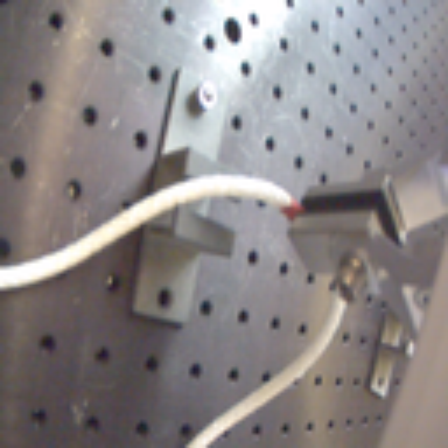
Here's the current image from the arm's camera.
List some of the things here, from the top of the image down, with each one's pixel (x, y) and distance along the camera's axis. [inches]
- gray metal bracket: [194, 124], 6.8 in
- white cable: [190, 190], 5.3 in
- gray metal bracket: [393, 344], 10.7 in

